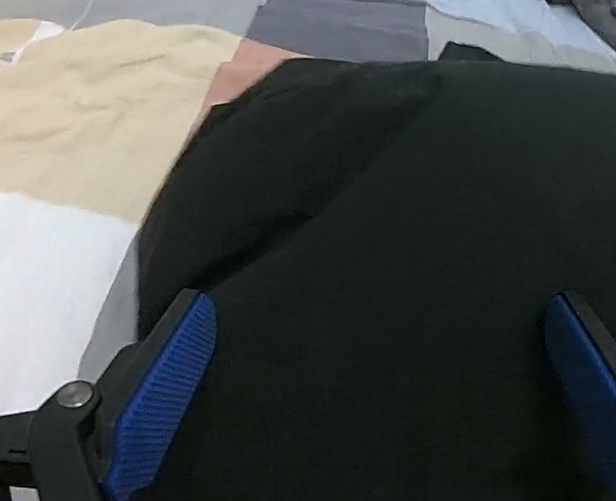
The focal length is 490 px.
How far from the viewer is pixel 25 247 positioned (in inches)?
10.66

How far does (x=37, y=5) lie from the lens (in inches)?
17.14

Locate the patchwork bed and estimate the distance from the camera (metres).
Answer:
[10,85], 0.348 metres

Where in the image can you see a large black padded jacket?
(528, 197)

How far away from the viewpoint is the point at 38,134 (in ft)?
1.060

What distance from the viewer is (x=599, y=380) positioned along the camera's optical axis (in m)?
0.080

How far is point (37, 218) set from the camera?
284 mm

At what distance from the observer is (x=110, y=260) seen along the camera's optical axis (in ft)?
0.906

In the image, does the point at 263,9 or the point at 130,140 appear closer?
the point at 130,140

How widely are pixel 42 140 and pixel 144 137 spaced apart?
0.082m

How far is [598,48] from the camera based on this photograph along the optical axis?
51.4 centimetres

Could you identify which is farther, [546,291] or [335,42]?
[335,42]

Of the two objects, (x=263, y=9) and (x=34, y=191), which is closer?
(x=34, y=191)

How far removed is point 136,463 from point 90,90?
1.156 feet

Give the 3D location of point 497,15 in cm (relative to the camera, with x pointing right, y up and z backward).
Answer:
(23.5, 29.1, -52.8)

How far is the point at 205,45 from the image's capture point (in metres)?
0.407

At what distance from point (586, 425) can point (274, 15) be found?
0.477m

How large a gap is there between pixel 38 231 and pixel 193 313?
223 mm

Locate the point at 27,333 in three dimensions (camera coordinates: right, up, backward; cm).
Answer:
(-15.7, -5.2, -24.0)
